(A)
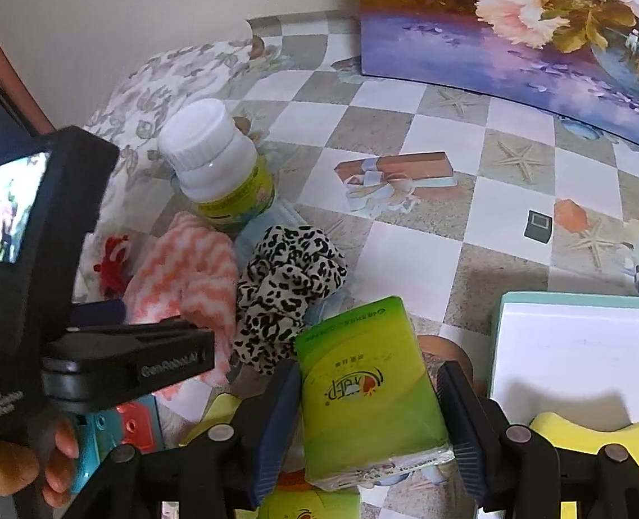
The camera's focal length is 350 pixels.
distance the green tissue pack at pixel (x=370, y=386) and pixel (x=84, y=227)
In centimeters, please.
11.4 cm.
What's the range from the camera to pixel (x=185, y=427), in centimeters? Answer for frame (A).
21.4 cm.
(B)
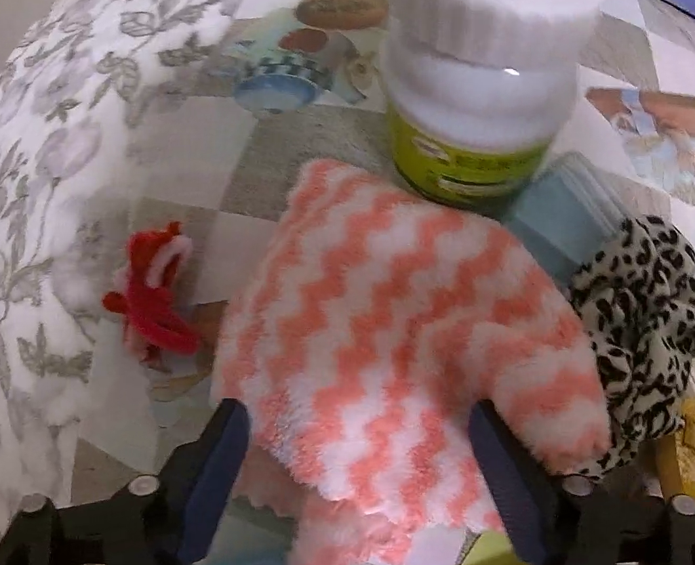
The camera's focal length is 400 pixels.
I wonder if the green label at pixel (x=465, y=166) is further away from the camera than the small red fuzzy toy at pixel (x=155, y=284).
No.
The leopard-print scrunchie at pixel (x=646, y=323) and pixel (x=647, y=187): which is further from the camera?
Pixel (x=647, y=187).
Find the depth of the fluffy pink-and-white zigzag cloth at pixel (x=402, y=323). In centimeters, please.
11.5 cm.
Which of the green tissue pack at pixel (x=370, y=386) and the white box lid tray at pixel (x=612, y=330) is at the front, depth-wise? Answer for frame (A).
The green tissue pack.
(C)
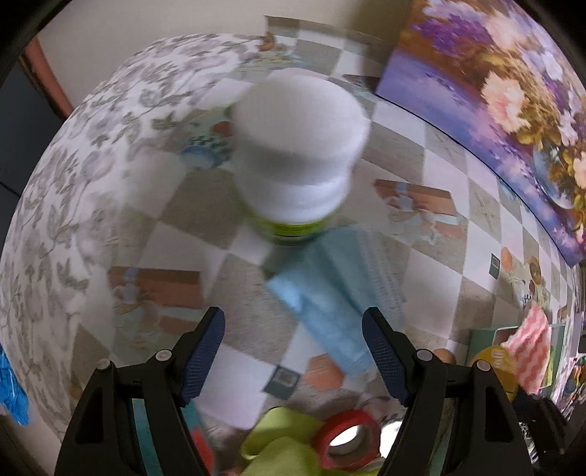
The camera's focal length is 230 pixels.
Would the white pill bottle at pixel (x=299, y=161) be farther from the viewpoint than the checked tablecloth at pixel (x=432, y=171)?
No.
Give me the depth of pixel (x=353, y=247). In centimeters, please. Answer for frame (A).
24.5 cm.
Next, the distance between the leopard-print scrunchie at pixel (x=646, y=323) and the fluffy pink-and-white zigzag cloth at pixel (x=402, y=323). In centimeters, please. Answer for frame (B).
7.6 cm.
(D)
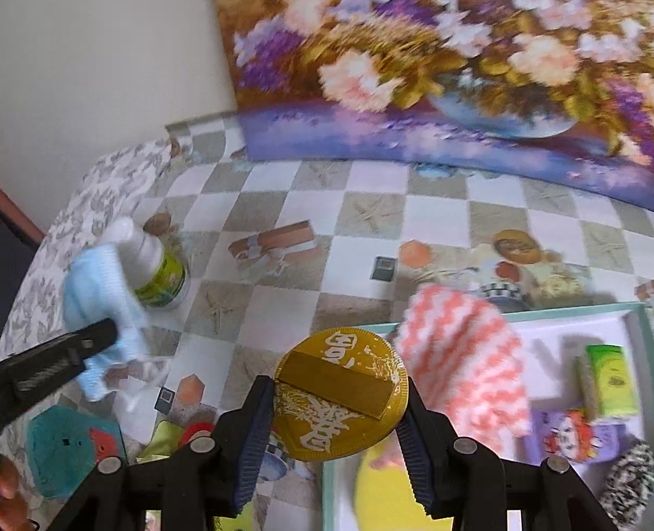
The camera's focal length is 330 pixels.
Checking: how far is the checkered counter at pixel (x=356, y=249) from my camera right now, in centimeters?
31.1 cm.
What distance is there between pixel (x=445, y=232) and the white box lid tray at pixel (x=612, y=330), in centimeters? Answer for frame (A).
14.1 cm.
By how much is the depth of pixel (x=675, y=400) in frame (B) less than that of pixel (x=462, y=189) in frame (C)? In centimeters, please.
9.9 cm.
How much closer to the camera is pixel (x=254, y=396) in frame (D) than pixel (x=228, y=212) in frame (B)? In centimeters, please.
7.1 cm.
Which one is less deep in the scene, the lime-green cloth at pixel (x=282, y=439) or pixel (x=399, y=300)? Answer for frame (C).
The lime-green cloth at pixel (x=282, y=439).
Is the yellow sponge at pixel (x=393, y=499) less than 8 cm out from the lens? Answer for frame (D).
No.
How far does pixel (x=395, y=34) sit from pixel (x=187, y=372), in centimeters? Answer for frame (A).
33.8 cm.
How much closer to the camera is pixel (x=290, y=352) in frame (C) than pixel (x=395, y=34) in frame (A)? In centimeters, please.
14.2 cm.
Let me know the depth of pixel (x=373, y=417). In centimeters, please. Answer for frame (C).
13.5 cm.
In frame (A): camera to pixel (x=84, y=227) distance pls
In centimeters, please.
10.3 cm.
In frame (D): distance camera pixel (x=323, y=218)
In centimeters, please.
33.9 cm.
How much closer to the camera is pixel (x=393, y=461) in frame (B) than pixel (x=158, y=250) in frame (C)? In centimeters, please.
4.7 cm.
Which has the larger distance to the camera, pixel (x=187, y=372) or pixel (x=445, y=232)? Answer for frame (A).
Pixel (x=445, y=232).
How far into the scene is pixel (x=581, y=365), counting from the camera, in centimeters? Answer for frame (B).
8.9 cm.
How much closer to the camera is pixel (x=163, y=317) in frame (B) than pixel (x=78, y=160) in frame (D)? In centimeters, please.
49.8 cm.
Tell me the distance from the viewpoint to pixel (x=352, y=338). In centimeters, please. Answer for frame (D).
11.7 cm.
